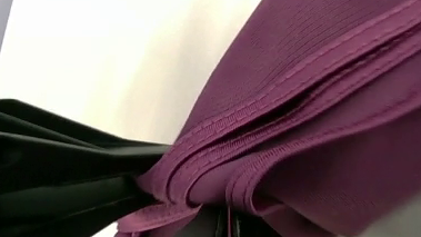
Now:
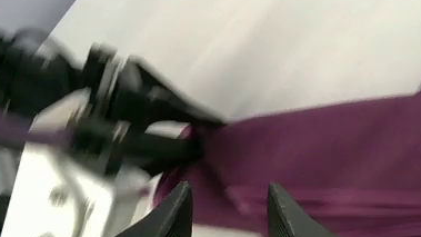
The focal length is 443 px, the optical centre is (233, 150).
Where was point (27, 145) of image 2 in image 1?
moved
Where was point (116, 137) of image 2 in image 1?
moved
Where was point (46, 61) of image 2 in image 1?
moved
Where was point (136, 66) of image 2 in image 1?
moved
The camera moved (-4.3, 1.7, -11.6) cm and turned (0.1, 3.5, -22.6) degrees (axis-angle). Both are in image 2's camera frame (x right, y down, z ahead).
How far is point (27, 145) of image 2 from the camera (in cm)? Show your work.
Same point in image 1: it moved, so can't triangulate
Depth ≈ 15.8 cm
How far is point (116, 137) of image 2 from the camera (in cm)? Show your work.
Same point in image 1: it moved, so can't triangulate
Depth ≈ 16.7 cm
